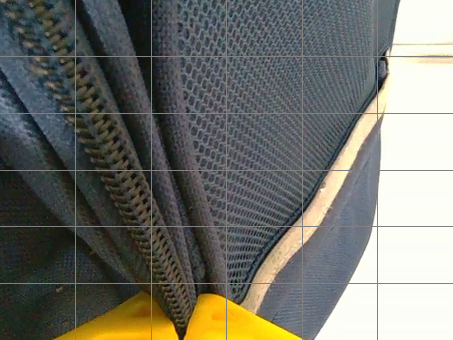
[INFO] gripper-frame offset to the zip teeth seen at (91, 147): Left by 0.015 metres, up by 0.048 metres, back by 0.010 metres.
